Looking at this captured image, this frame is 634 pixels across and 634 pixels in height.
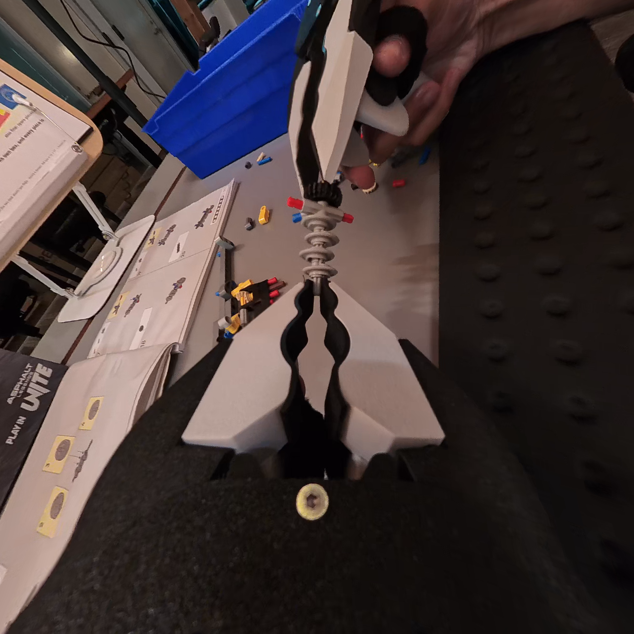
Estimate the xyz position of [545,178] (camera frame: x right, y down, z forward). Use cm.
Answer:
(12.6, -7.6, 14.6)

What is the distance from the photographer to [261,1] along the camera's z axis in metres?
3.586

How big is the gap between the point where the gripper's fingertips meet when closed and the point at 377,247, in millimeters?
83

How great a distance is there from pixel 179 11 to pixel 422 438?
489.7 cm

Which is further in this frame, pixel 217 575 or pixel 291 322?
pixel 291 322

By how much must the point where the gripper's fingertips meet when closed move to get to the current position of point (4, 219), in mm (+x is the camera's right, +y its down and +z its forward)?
(-391, -108, 181)

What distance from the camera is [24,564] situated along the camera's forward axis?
225 mm

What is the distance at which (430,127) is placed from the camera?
0.202m

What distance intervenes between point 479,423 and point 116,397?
0.299 m

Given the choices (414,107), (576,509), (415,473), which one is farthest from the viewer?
(414,107)

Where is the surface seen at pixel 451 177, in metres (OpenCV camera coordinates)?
(0.093, -0.096, 0.183)

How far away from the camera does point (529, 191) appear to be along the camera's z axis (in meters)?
0.147

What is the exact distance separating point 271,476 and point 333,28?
0.247 m

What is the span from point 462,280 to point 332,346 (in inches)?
3.44

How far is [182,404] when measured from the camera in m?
0.073

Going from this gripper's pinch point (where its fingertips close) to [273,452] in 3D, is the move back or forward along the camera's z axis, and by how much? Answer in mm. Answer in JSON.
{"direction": "back", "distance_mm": 79}

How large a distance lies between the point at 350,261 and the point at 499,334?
0.400 ft

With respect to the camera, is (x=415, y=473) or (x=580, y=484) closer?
(x=415, y=473)

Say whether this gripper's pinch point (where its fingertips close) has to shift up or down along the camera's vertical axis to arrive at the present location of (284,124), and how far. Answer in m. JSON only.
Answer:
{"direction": "up", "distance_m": 0.267}

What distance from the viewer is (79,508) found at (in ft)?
0.719

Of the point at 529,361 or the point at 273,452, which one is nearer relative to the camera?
the point at 273,452

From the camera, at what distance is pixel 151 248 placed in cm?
43.0

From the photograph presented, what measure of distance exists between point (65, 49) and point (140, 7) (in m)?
1.513

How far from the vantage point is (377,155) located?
208 millimetres

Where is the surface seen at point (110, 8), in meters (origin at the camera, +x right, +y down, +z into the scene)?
(-2.760, -4.119, 3.555)

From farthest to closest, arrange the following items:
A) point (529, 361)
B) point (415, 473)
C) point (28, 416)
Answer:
point (28, 416) > point (529, 361) > point (415, 473)

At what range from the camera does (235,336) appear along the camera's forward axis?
9.8cm
